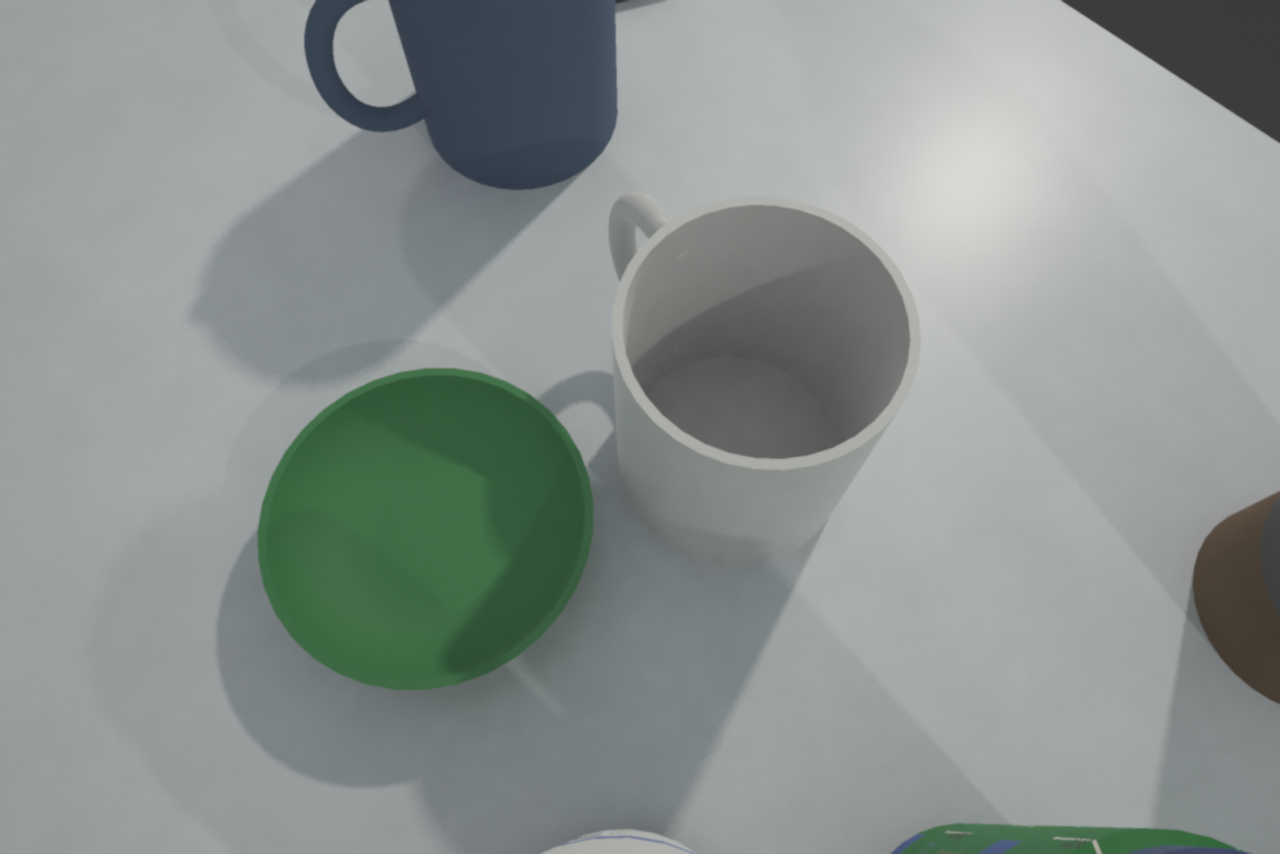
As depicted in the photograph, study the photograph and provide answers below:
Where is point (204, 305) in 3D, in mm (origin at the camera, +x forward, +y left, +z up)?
(381, 177, 49)

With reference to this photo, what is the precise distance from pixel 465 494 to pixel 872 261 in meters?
0.168

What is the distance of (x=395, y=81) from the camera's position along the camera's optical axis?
426mm

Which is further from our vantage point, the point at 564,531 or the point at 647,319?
the point at 564,531

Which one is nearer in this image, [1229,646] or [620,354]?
[620,354]

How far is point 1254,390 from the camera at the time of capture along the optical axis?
36.9 cm

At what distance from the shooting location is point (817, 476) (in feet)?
0.842

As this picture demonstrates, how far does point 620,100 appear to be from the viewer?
422mm

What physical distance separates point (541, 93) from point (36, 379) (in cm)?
22.7

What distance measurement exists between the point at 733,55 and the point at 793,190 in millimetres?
79

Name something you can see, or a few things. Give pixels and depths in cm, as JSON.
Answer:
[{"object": "bowl", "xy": [425, 528], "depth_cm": 34.1}]

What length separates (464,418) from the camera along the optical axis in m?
0.349

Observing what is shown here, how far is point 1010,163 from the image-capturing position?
41.0 centimetres

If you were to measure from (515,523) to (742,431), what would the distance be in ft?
0.302

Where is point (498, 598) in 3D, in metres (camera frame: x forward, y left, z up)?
(0.331, 0.050, -0.061)

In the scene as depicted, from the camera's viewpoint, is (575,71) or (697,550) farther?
(575,71)

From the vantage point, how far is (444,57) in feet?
1.110

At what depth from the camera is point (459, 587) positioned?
33.3cm
